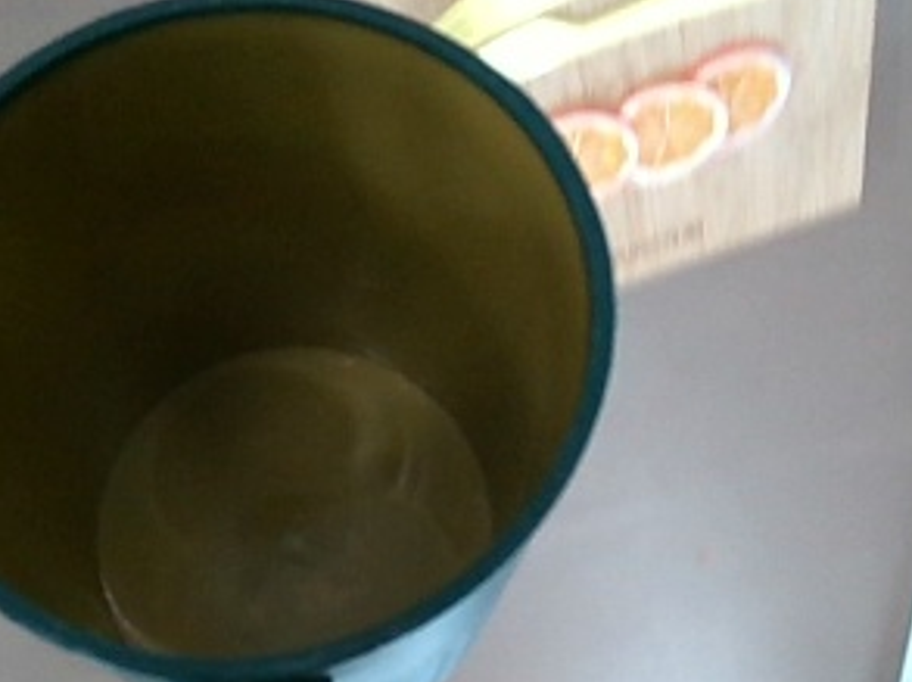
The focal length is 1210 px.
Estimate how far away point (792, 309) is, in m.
0.72
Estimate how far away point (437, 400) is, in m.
0.22
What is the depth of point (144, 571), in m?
0.21
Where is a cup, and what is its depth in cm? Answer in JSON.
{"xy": [247, 325], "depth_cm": 21.6}
